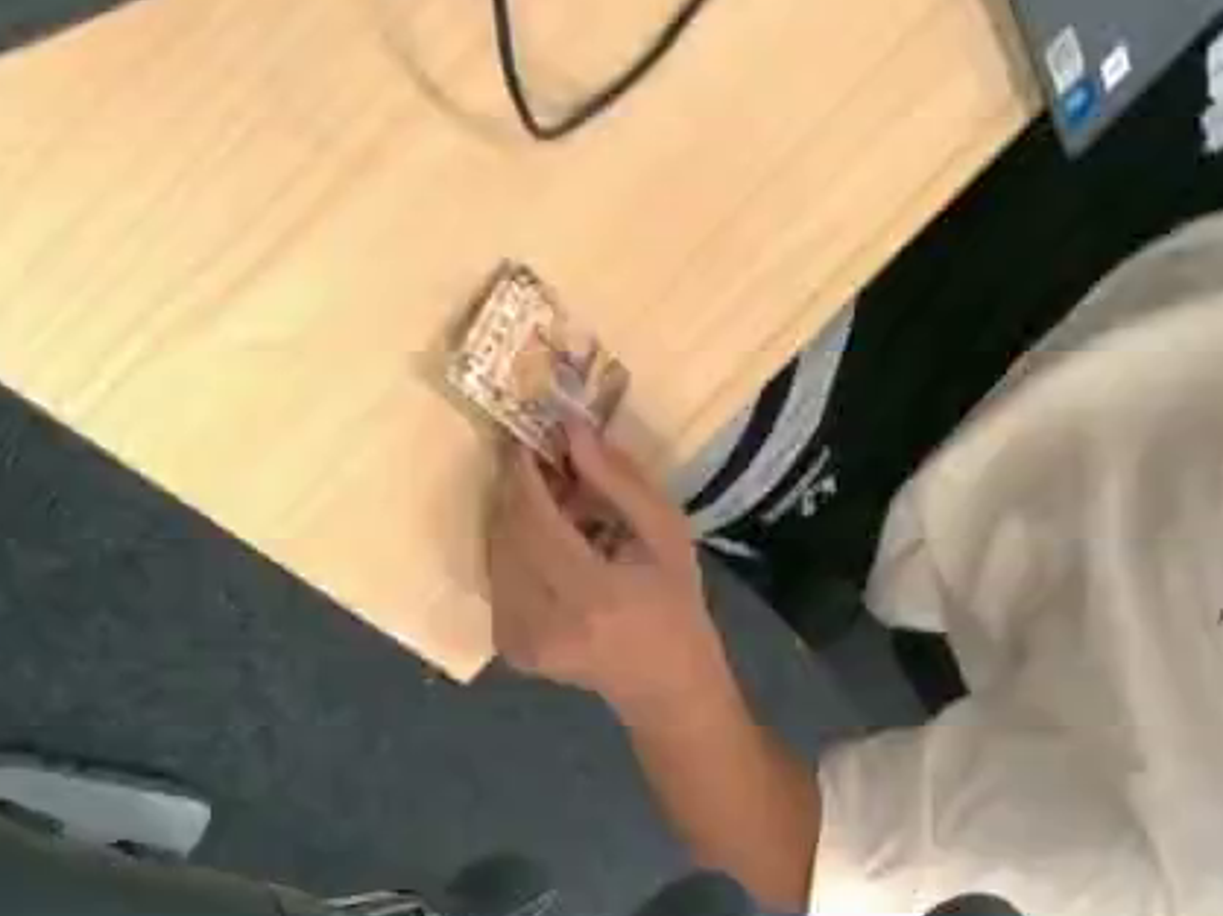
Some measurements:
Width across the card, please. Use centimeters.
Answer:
5.1cm
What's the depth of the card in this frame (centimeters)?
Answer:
51.0cm
